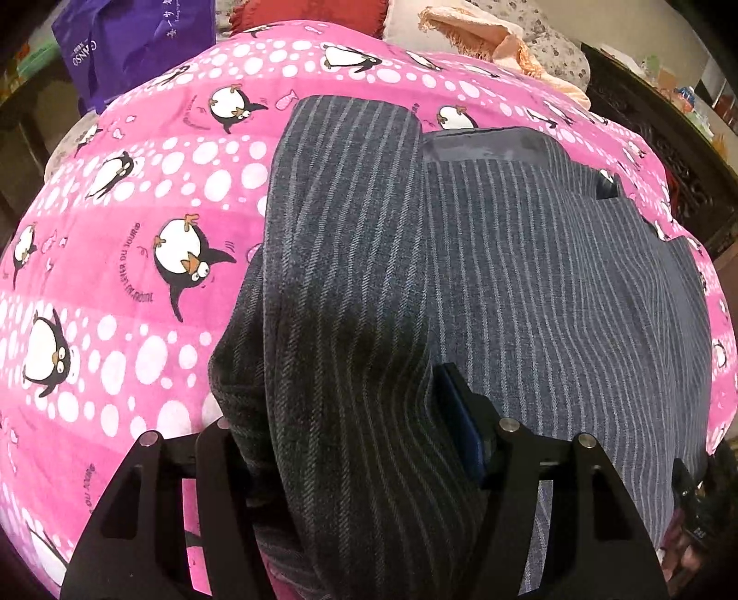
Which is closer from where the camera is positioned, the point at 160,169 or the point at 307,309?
the point at 307,309

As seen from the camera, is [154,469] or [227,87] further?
[227,87]

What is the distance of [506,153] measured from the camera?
0.16 meters

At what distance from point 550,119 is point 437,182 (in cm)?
20.9

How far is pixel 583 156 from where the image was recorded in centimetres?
19.1

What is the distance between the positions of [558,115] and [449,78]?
0.19 metres

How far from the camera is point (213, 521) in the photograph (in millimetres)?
41

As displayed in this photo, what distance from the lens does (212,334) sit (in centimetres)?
11.7

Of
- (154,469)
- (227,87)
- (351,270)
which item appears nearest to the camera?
(154,469)

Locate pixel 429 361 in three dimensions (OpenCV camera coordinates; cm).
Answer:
(2.5, 2.2, 10.6)

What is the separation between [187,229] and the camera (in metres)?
0.13

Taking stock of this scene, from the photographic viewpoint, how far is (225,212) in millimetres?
142

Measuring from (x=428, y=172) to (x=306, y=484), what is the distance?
0.521ft

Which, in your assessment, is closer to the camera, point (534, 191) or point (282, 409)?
point (282, 409)

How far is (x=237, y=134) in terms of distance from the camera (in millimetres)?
163

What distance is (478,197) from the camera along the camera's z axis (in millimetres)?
148

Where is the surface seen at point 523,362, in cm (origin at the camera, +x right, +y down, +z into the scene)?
(7.3, 2.8, 11.5)

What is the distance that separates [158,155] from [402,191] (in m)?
0.18

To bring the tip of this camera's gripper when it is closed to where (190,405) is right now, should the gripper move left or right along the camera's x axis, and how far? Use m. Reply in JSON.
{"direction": "left", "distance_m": 0.075}

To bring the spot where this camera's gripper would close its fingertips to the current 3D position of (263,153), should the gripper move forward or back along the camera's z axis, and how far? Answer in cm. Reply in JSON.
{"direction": "forward", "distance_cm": 3.1}

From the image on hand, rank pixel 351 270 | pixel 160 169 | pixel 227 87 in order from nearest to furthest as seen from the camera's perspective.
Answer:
pixel 351 270
pixel 160 169
pixel 227 87

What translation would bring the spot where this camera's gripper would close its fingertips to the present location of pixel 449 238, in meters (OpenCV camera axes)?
(0.043, -0.067, 0.005)

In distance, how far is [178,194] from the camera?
13.8 centimetres

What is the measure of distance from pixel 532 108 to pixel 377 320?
1.003ft

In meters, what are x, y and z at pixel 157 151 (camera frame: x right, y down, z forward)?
(-0.153, -0.111, 0.145)

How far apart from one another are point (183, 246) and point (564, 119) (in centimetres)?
42.7

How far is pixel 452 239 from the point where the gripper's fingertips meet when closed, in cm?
8.0
